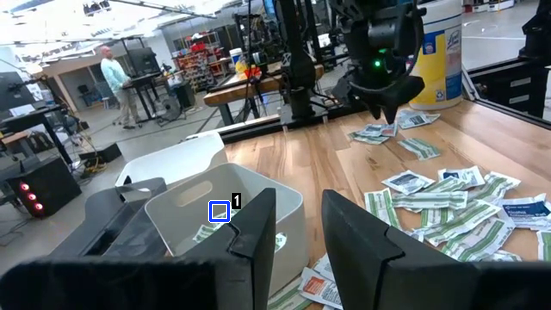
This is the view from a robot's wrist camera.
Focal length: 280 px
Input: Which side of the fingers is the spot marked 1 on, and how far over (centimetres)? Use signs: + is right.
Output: -9.8
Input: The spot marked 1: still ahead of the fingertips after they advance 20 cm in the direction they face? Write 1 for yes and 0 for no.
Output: 1
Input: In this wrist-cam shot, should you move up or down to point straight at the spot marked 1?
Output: down
